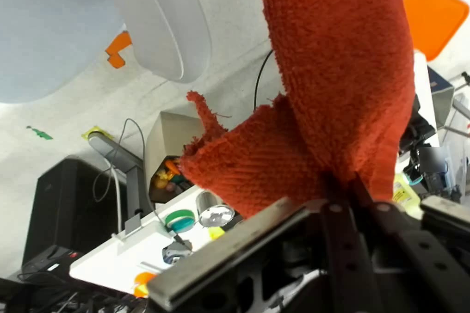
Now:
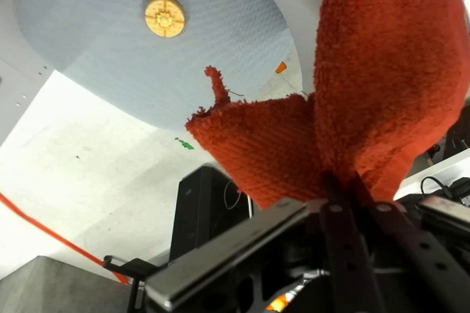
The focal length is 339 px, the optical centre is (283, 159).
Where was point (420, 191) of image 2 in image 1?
hidden
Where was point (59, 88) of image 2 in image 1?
out of view
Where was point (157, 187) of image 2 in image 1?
[9, 186]
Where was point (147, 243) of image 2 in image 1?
[4, 256]
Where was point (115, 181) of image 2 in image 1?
out of view
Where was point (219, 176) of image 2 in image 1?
[87, 168]
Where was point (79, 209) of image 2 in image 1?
out of view
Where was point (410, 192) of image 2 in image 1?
hidden
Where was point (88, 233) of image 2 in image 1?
out of view
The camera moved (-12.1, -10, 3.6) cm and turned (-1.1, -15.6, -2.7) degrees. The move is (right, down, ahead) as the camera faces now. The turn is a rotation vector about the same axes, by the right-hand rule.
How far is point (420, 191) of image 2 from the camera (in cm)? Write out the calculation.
In image 1: hidden, so can't triangulate
Estimated depth ≈ 80.1 cm
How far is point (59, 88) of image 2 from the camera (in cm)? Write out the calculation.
In image 1: out of view, so can't triangulate
Estimated depth ≈ 128.8 cm
